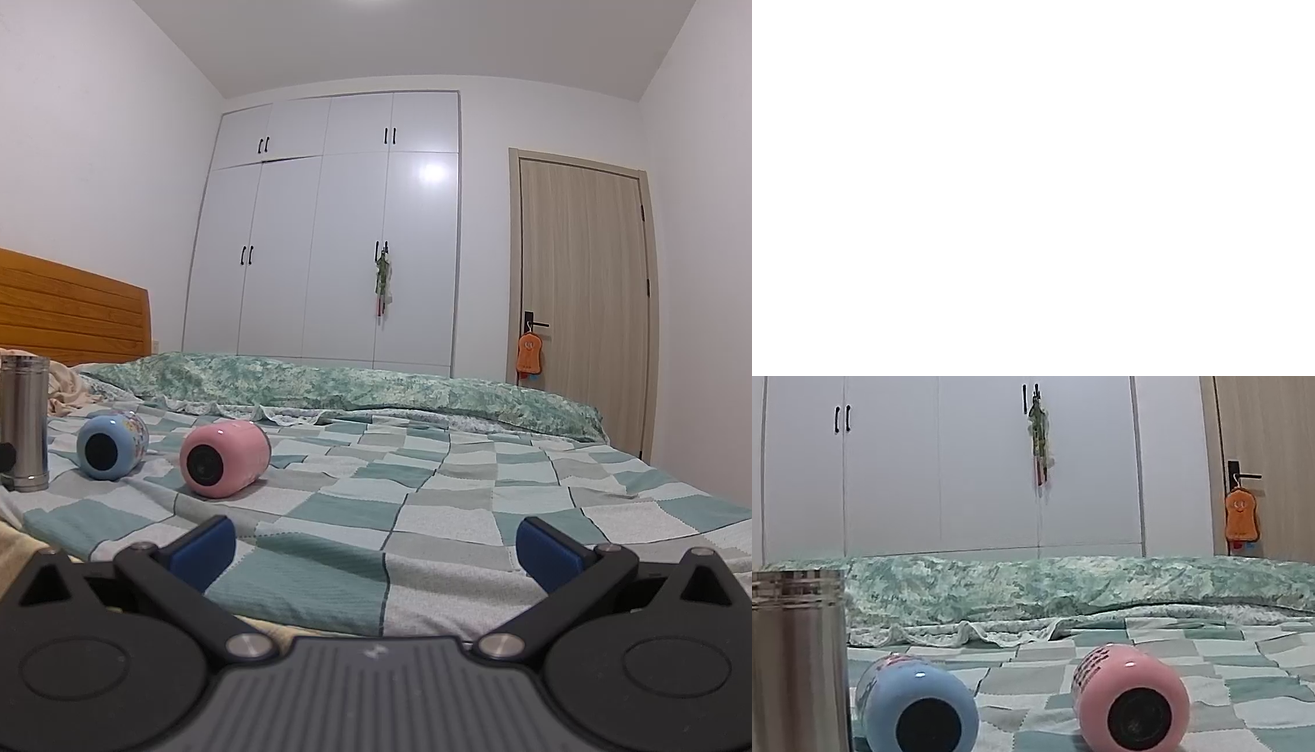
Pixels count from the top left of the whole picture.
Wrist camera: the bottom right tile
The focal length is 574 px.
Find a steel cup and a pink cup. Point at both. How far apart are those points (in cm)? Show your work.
Steel cup: at (795, 693), depth ≈ 28.5 cm
Pink cup: at (1132, 715), depth ≈ 39.6 cm
Difference in the image plane ≈ 20.2 cm
Depth difference = 39.6 − 28.5 = 11.1 cm
Total distance = √(difference in the image plane² + depth difference²) = √(20.2² + 11.1²) = 23.0 cm
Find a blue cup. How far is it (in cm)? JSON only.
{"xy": [918, 717], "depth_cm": 39.0}
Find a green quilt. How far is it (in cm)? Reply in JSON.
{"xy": [1088, 580], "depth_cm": 123.0}
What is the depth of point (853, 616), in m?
1.25
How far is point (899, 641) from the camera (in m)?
1.10
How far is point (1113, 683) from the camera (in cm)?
40.0
